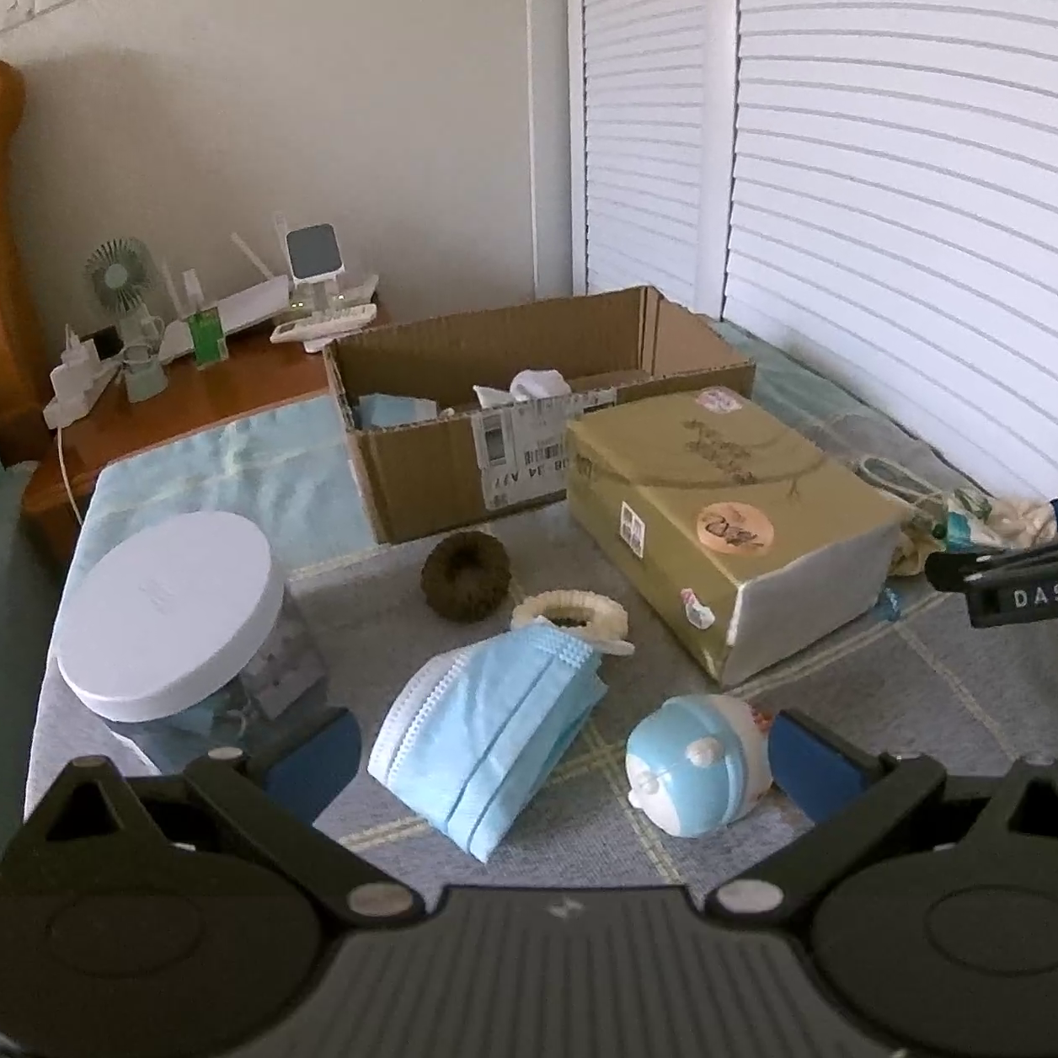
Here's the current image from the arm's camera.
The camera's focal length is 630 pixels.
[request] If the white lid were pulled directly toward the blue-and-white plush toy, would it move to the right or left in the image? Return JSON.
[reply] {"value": "right"}
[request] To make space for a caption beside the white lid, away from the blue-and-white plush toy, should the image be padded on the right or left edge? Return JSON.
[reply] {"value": "left"}
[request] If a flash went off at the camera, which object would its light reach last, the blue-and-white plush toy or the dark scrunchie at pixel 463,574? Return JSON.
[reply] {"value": "the dark scrunchie"}
